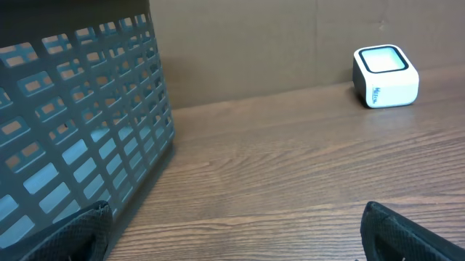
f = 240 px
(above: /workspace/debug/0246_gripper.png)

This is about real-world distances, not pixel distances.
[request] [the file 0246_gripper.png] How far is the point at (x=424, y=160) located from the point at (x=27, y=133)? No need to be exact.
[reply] The direct distance between the point at (x=424, y=160) and the point at (x=27, y=133) works out to 18 inches.
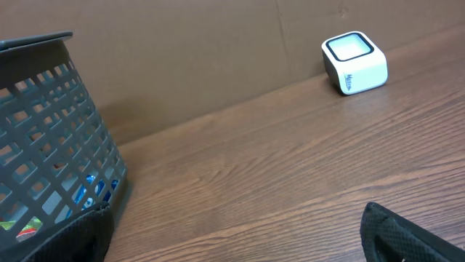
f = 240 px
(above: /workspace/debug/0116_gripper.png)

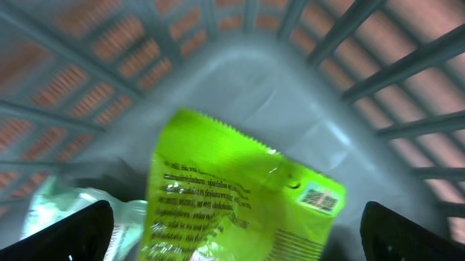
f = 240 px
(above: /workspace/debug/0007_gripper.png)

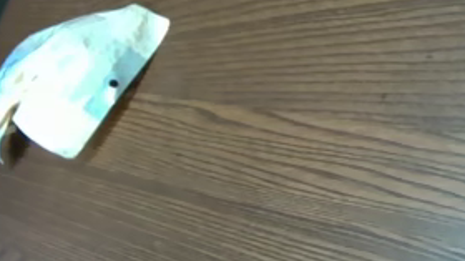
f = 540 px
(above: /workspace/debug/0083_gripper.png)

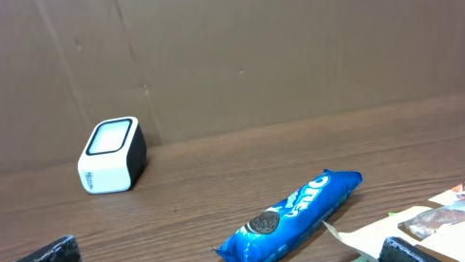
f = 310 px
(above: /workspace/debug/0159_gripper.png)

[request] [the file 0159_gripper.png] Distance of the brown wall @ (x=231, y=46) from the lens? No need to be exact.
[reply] Along the camera's viewing axis, the brown wall @ (x=231, y=46) is 23 inches out.
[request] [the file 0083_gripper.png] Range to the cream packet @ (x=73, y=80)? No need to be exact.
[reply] Seen from the camera, the cream packet @ (x=73, y=80) lies at a depth of 20 inches.
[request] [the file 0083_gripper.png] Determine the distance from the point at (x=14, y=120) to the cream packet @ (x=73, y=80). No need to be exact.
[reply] The direct distance between the point at (x=14, y=120) and the cream packet @ (x=73, y=80) works out to 3 inches.
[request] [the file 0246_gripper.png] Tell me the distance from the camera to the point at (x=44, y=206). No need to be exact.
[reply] Along the camera's viewing axis, the point at (x=44, y=206) is 8 inches out.
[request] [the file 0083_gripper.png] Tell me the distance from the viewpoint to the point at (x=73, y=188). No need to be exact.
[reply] The z-distance from the camera to the point at (x=73, y=188) is 21 inches.
